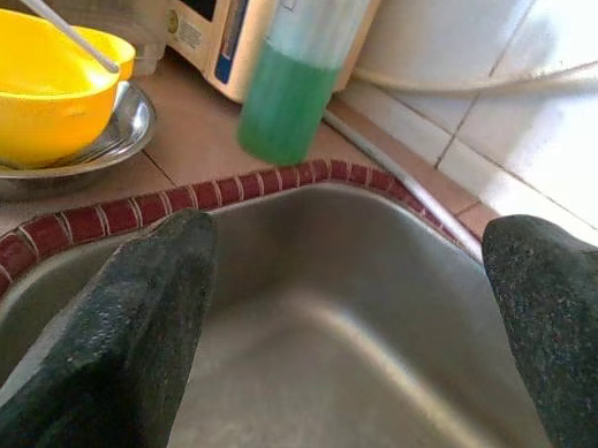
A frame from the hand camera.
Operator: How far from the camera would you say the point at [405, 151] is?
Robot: 460 mm
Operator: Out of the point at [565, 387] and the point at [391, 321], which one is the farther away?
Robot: The point at [391, 321]
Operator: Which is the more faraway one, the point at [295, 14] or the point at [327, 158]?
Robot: The point at [327, 158]
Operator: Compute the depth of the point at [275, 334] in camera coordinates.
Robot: 423 mm
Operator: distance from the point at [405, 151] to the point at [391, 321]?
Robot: 168 mm
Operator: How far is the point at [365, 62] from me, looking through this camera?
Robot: 479 mm
